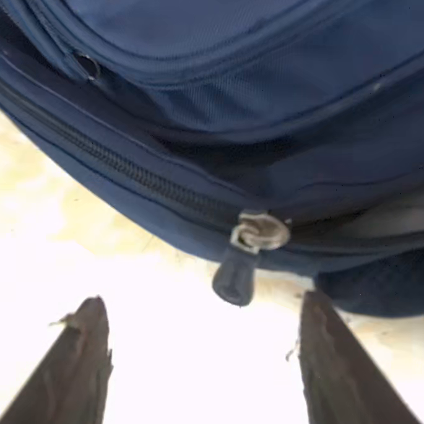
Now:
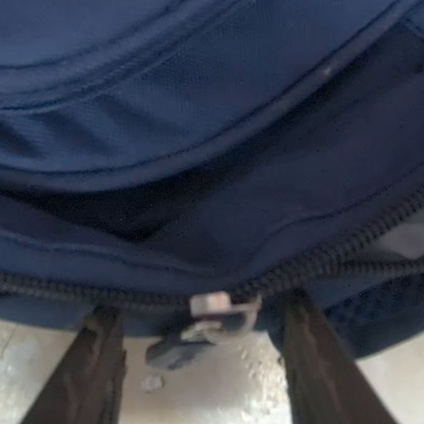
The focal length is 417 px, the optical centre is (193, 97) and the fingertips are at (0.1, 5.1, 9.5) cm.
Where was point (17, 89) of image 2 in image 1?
[154, 72]
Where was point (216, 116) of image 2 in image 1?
[282, 109]
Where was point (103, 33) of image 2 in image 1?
[208, 43]
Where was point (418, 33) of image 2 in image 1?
out of view
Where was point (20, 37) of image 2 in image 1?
[161, 40]
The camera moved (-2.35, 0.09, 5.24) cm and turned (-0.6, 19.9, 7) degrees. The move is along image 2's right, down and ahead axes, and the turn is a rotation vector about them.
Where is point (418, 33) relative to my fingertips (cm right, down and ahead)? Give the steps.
Same point in image 1: out of view, so can't triangulate
Depth ≈ 13.4 cm
Right of the camera ≈ 7.3 cm
Down from the camera ≈ -1.9 cm
Offset = (right, down, depth) - fingertips = (7.3, -1.9, 13.4) - (0.1, 5.1, 9.5) = (7.2, -7.0, 3.9) cm
Between the fingers? no
